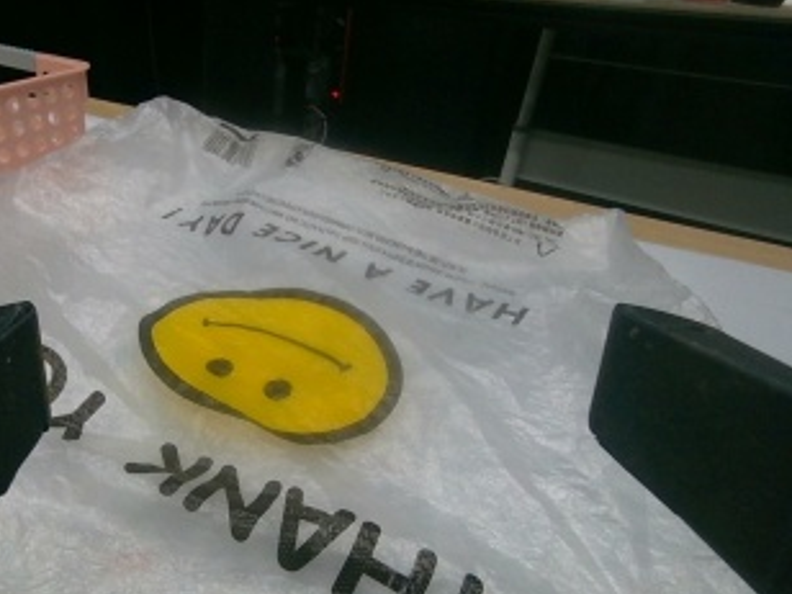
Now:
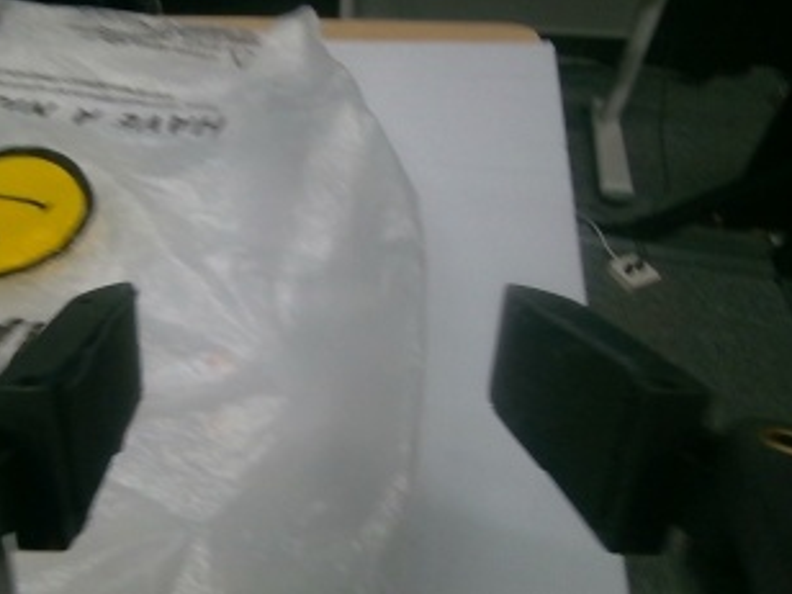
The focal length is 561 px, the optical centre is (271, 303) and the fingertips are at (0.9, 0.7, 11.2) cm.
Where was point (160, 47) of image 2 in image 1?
[462, 220]
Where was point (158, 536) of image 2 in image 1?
out of view
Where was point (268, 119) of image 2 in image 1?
[579, 321]
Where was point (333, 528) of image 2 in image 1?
out of view
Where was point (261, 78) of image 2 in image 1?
[564, 272]
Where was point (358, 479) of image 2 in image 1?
out of view
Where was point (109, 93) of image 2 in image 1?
[403, 255]
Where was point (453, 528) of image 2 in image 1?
out of view
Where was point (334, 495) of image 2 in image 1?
out of view
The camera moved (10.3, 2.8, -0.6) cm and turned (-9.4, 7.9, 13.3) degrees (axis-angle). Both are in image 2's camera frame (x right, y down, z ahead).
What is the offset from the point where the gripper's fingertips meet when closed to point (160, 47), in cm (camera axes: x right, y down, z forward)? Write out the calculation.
In image 1: (462, 220)
Lens distortion: small
Corrected for the turn = (462, 220) rotated by (9.4, -7.9, -13.3) degrees = (351, 94)
Parallax in x = 351 - 160 = 191 px
Pixels from centre = 351 - 271 = 80 px
Depth = (focal length * move right - pixels from centre * move ahead) / parallax = (561 * 10.3 - 80 * (-0.6)) / 191 = (5778.3 - (-48)) / 191 = 5826.3 / 191 = 30.5 cm
Right of the camera = (x - centre x) * depth / focal length = (160 - 271) * 30.5 / 561 = -6.0 cm
Down from the camera = (y - centre y) * depth / focal length = (47 - 303) * 30.5 / 561 = -13.9 cm
From the fingertips = (right, down, depth) - fingertips = (-6.0, -13.9, 30.5) - (0.9, 0.7, 11.2) = (-6.9, -14.6, 19.3) cm
Between the fingers? no
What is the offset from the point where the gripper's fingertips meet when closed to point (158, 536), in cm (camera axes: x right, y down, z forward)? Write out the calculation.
In image 1: out of view, so can't triangulate
Estimated depth ~ 15.2 cm
Right of the camera = (x - centre x) * depth / focal length = (158 - 271) * 15.2 / 561 = -3.1 cm
Down from the camera = (y - centre y) * depth / focal length = (536 - 303) * 15.2 / 561 = 6.3 cm
From the fingertips = (right, down, depth) - fingertips = (-3.1, 6.3, 15.2) - (0.9, 0.7, 11.2) = (-4.0, 5.6, 4.0) cm
Between the fingers? no
